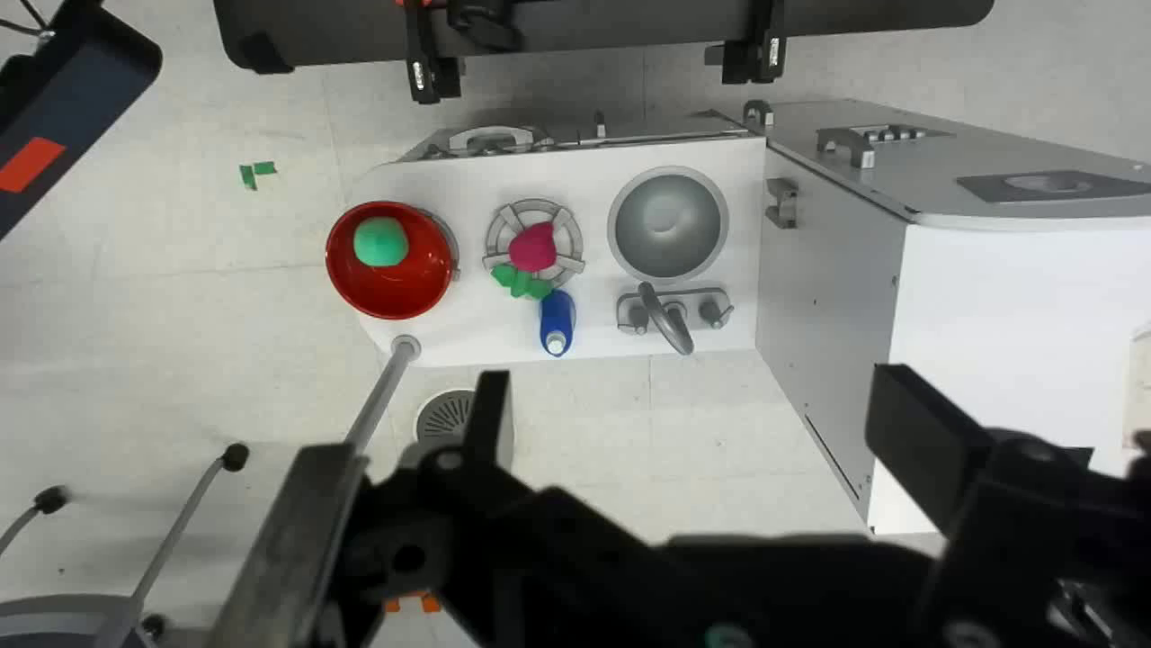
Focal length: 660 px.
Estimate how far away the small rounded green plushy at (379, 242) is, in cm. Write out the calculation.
Real size: about 6.6 cm
Opposite edges: (353, 242), (407, 242)
Size in pixels = 407 - 353 = 54 px
Depth = focal length * real size / size in pixels = 660 * 6.6 / 54 = 80.7 cm
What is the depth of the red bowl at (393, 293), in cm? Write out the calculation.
Real size: about 16.2 cm
Opposite edges: (325, 255), (453, 266)
Size in pixels = sqrt((453 - 325)^2 + (266 - 255)^2) = 128 px
Depth = focal length * real size / size in pixels = 660 * 16.2 / 128 = 83.5 cm
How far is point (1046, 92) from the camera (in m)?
1.229
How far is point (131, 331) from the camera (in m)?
1.443
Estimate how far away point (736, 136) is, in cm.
85.8
